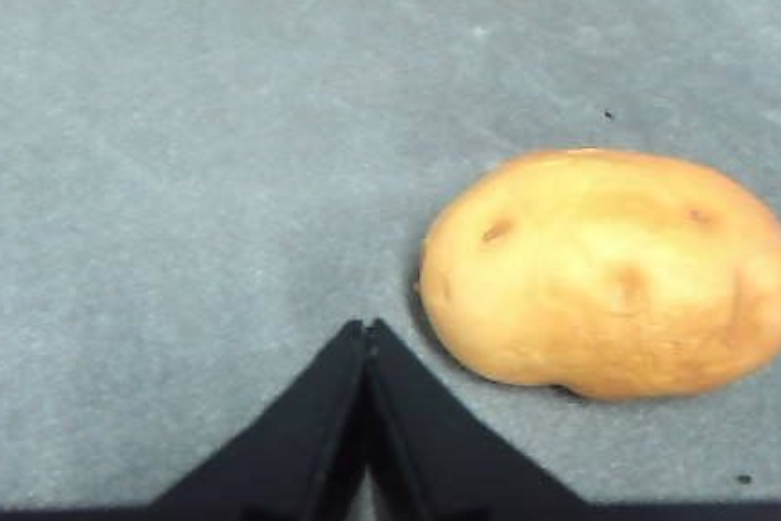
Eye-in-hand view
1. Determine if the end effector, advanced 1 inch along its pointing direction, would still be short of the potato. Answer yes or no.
yes
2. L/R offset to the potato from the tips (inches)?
right 2.2 inches
